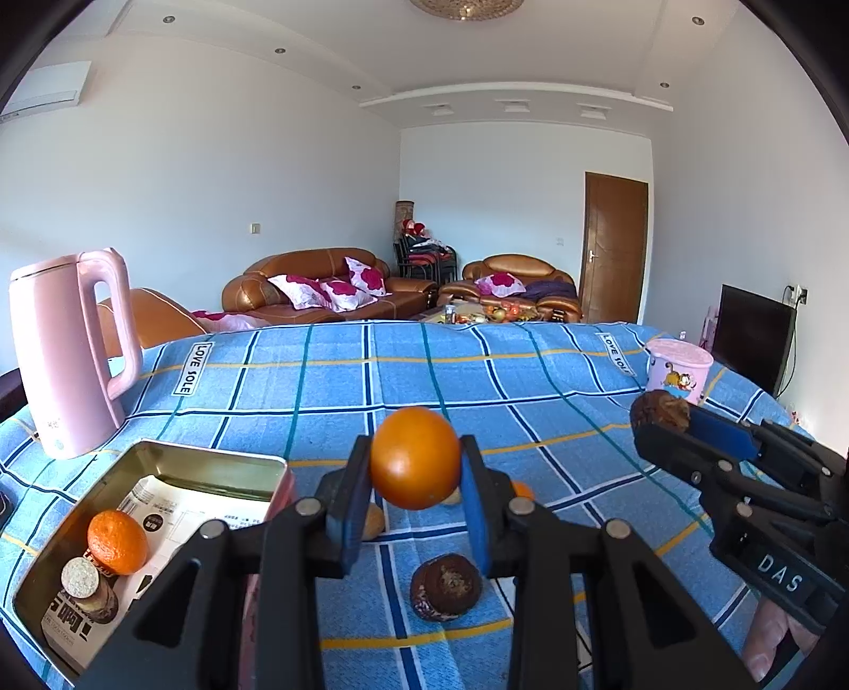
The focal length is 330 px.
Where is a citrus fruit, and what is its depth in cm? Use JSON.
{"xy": [414, 446], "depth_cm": 10.3}
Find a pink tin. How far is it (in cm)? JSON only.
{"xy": [679, 365], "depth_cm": 30.1}
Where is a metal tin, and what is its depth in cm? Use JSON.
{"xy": [240, 475], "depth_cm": 20.1}
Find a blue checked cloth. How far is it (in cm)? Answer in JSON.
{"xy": [544, 401], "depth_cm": 36.0}
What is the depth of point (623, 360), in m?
0.444
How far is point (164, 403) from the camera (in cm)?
30.5
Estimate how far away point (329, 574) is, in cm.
6.6
